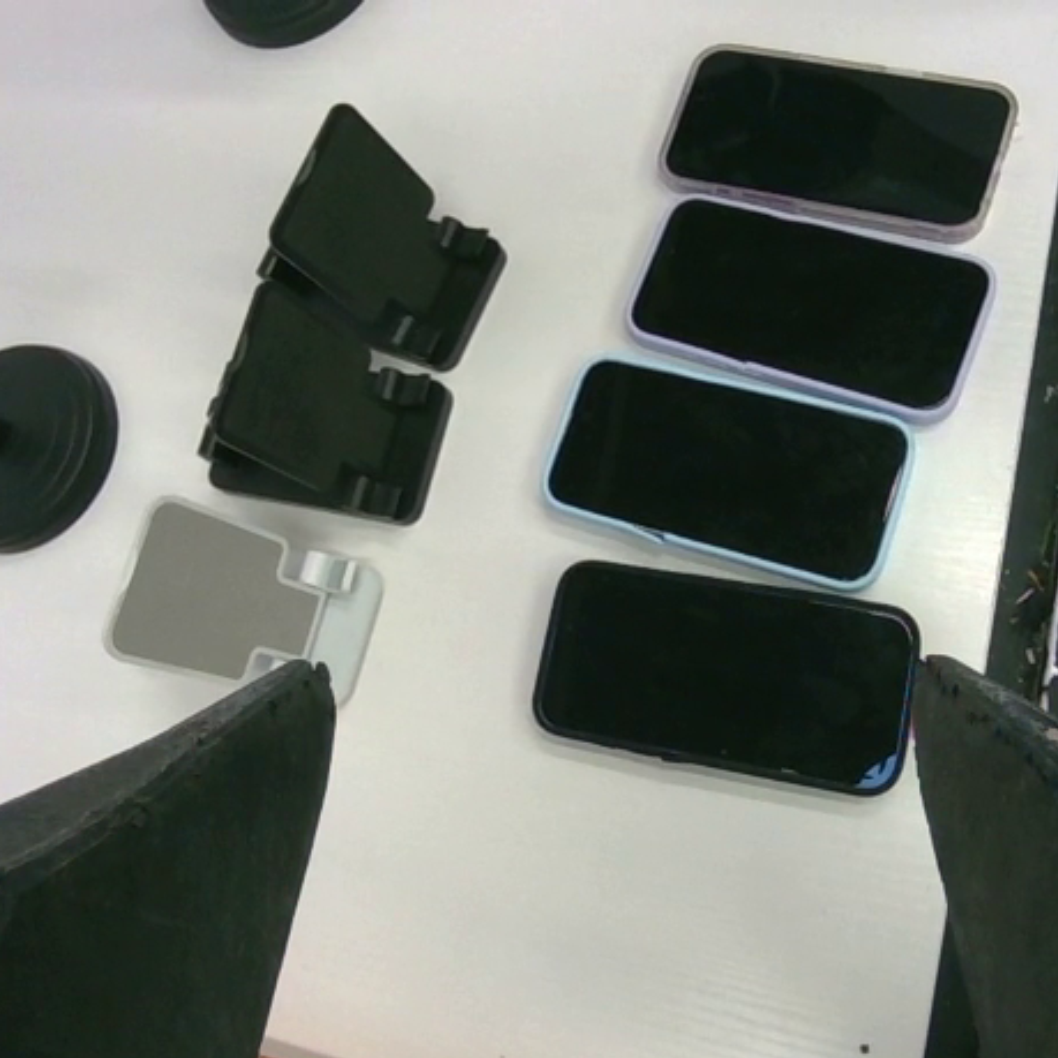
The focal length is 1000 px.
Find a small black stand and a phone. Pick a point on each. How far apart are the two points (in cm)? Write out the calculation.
Small black stand: pixel (326, 427), depth ~ 42.3 cm
Phone: pixel (720, 674), depth ~ 40.2 cm
Offset across the image ~ 19.4 cm
Depth offset = 42.3 - 40.2 = 2.1 cm
Distance = sqrt(offset across the image**2 + depth offset**2) = sqrt(19.4**2 + 2.1**2) = 19.5 cm
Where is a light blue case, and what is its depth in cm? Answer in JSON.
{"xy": [639, 363], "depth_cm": 44.3}
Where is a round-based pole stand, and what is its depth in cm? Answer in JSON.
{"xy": [8, 494], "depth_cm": 49.9}
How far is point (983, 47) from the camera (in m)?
0.451
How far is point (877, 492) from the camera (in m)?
0.404
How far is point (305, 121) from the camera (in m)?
0.532
